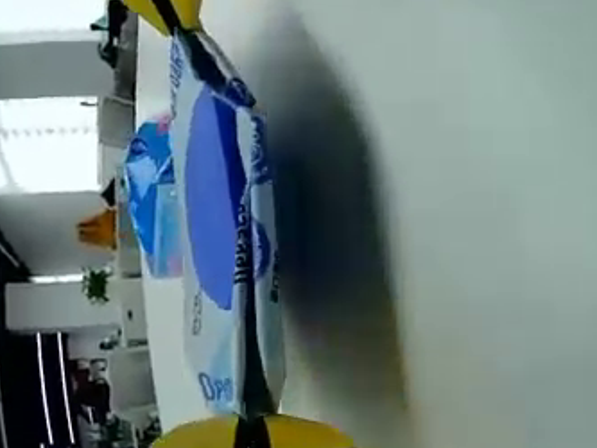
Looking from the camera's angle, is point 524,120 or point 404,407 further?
point 404,407

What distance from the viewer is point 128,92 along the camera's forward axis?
2664 millimetres

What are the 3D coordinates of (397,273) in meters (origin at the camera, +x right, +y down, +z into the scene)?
(0.034, 0.017, 0.127)

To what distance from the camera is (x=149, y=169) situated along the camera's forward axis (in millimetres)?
285

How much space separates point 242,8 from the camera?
24.4 cm

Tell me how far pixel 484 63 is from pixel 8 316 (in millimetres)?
5893

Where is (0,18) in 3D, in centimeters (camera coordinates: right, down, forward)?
(-219.1, -160.4, 187.3)

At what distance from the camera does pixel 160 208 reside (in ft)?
0.901

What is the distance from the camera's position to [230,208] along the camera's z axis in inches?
5.71

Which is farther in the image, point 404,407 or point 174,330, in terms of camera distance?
point 174,330

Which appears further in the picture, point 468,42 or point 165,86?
point 165,86

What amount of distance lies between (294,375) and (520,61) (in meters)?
0.177

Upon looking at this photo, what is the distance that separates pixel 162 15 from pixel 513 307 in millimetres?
197

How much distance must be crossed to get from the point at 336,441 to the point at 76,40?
10.863ft

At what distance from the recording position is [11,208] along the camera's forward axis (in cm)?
410.7

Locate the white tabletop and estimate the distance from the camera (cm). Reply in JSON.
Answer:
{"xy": [554, 232], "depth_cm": 7.6}

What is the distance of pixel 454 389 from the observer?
4.00 inches

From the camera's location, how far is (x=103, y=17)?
2.091m
